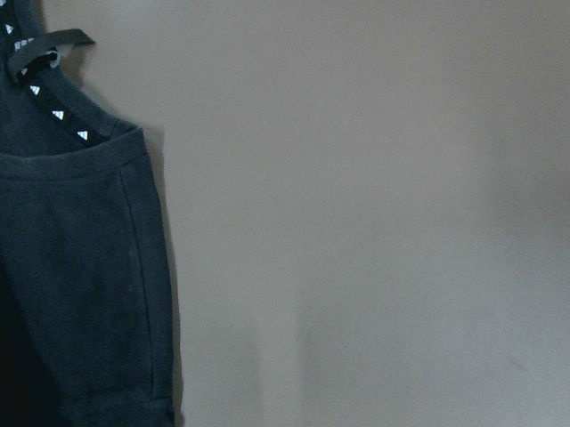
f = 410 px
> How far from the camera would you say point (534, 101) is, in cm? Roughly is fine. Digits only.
27
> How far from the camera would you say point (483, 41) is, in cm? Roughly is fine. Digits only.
28
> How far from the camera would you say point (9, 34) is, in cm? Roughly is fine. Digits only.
26
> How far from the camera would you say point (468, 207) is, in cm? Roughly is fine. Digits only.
25
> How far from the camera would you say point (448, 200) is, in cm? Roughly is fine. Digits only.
25
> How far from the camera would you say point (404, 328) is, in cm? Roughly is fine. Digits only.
23
